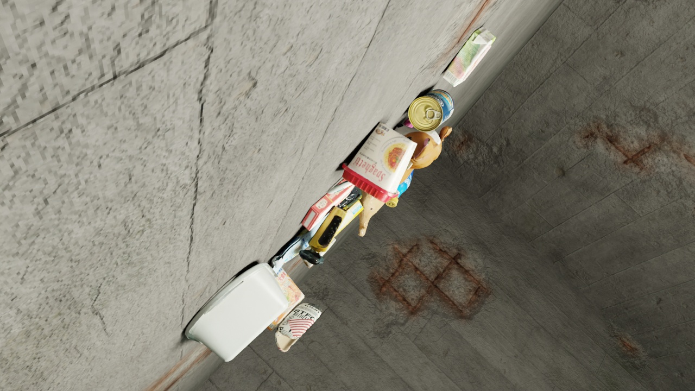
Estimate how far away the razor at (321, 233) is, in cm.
111.7
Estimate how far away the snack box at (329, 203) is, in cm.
109.6
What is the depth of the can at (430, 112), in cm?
109.7
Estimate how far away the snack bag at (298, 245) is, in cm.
118.6
